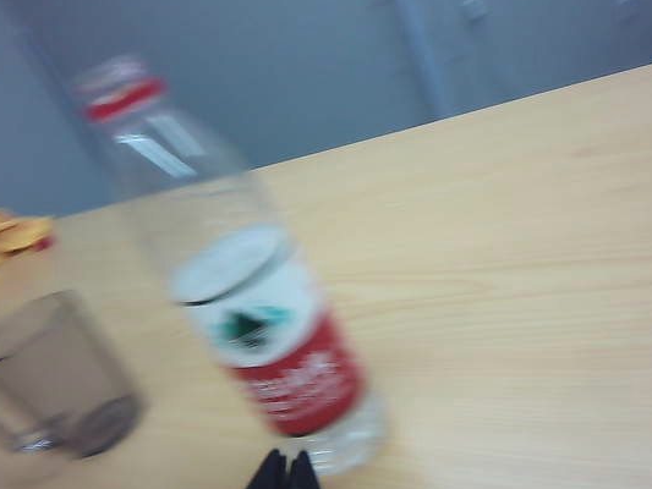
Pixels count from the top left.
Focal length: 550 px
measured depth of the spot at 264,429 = 14.2 inches
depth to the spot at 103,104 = 9.1 inches
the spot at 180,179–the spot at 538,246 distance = 10.8 inches
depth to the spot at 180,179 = 9.2 inches
